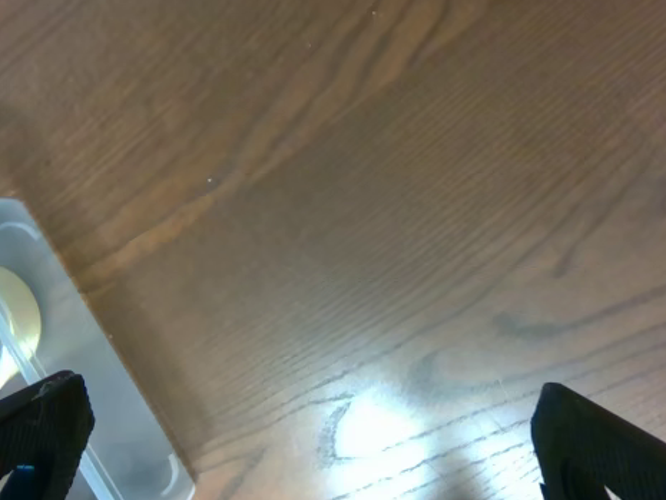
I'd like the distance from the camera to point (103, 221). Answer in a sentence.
It's roughly 36.8 centimeters from the lens.
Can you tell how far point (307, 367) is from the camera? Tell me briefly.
36.5 centimeters or so.
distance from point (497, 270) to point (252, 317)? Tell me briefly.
About 18.6 centimeters apart.
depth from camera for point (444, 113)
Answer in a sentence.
It's 32.7 centimeters away.
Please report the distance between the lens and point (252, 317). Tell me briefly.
36.4 centimeters from the camera.
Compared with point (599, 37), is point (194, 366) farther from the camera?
yes
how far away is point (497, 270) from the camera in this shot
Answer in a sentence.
The camera is 33.8 centimeters from point (497, 270).
